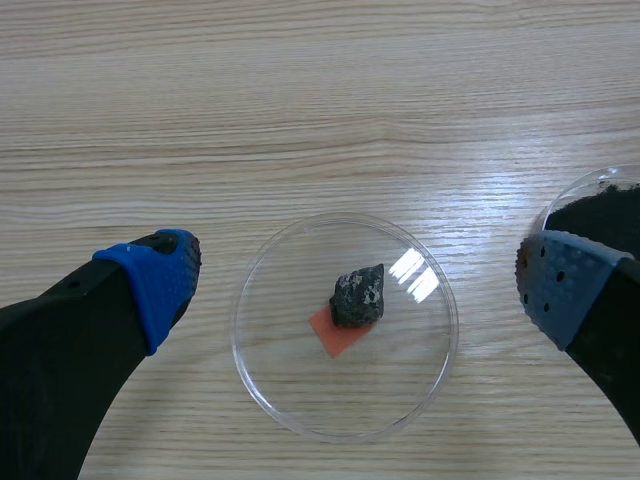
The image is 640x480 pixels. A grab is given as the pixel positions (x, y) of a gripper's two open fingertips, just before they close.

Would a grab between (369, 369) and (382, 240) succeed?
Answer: Yes

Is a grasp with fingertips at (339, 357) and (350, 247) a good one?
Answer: Yes

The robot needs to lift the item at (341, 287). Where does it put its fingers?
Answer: [[307, 294], [405, 304]]

